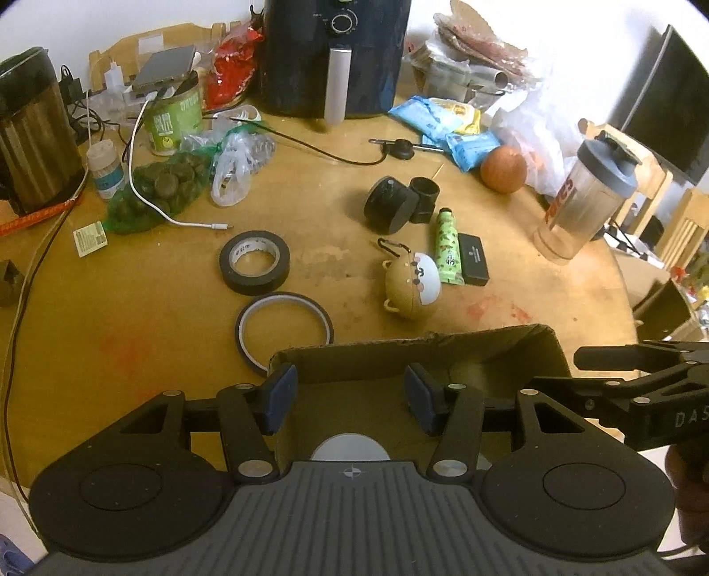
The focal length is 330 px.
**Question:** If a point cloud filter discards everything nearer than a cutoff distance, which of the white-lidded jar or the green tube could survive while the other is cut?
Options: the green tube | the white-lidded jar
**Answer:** the green tube

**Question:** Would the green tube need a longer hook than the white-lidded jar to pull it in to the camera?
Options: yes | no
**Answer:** yes

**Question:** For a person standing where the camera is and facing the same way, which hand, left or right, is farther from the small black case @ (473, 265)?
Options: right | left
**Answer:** left

